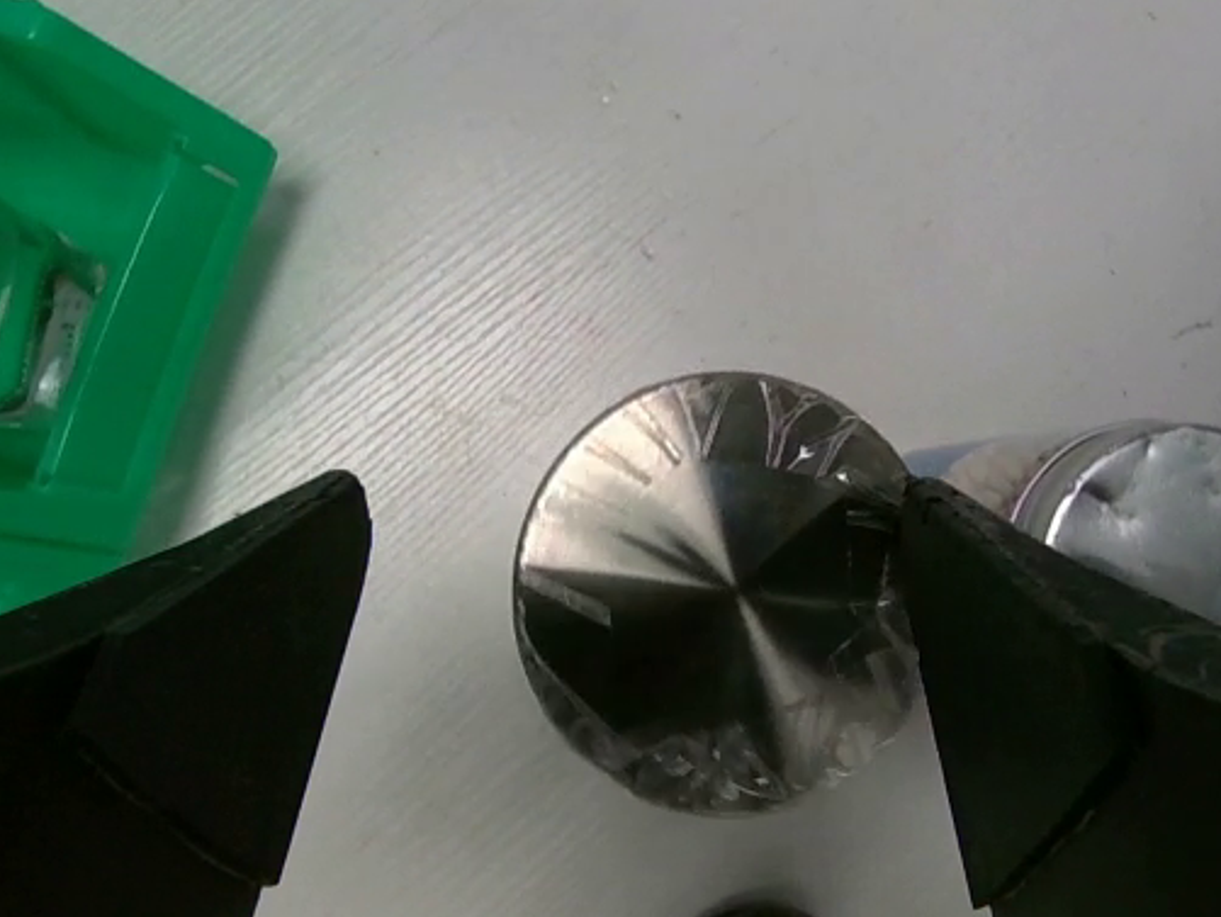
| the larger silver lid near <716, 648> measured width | 6 cm |
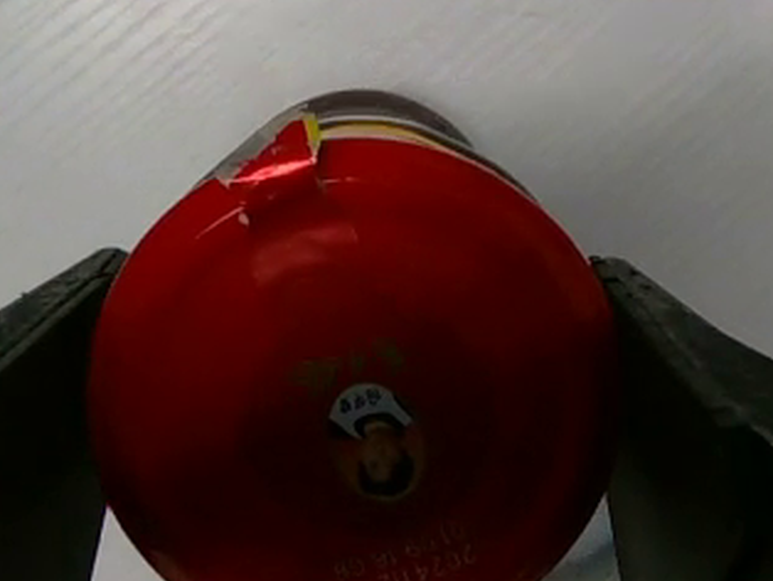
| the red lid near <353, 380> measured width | 6 cm |
